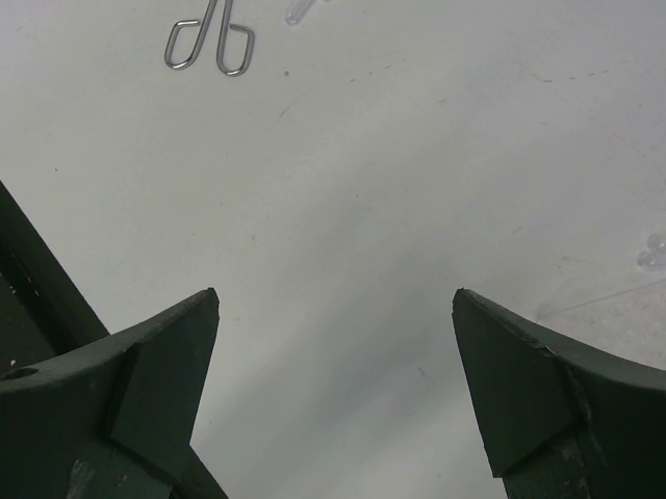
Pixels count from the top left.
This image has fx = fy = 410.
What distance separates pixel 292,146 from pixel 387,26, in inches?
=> Around 5.3 in
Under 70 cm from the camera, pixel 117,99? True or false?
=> True
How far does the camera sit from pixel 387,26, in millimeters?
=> Around 347 mm
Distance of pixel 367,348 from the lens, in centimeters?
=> Around 29.8 cm
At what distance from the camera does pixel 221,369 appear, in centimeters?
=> Around 30.5 cm
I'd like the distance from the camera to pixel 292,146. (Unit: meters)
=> Around 0.334 m
